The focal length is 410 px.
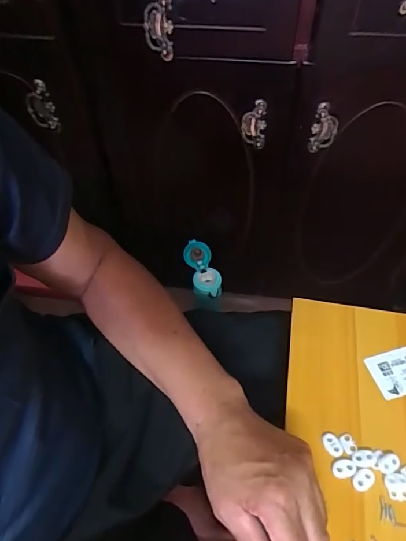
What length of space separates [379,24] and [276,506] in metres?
0.569

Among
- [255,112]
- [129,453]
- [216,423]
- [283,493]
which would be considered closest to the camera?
[283,493]

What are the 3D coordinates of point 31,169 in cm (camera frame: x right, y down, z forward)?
(-13.9, -8.2, 33.1)

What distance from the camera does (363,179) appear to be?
740 millimetres

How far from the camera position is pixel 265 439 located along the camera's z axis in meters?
0.325

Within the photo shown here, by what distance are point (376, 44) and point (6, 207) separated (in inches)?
20.66

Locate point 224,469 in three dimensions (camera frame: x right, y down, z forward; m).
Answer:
(0.017, 0.152, 0.313)

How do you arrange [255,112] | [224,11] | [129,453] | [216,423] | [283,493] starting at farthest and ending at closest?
[255,112], [224,11], [129,453], [216,423], [283,493]

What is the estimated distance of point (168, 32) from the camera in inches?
22.19

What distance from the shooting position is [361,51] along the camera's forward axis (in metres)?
0.563

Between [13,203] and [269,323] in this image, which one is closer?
[13,203]

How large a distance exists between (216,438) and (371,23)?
1.768 feet

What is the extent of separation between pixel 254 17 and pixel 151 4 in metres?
0.136

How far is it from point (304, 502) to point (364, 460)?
12.7cm

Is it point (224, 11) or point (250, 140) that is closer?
point (224, 11)

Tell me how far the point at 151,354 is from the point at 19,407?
4.63 inches

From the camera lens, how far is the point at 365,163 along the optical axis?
0.713 m

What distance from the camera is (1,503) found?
31.7 centimetres

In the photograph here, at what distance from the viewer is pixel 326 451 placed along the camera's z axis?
401 mm

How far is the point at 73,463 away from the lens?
1.332 ft

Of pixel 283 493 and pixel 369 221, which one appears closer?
pixel 283 493

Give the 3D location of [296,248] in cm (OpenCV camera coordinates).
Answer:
(20.3, -4.7, 89.0)

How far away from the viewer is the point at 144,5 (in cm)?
53.9
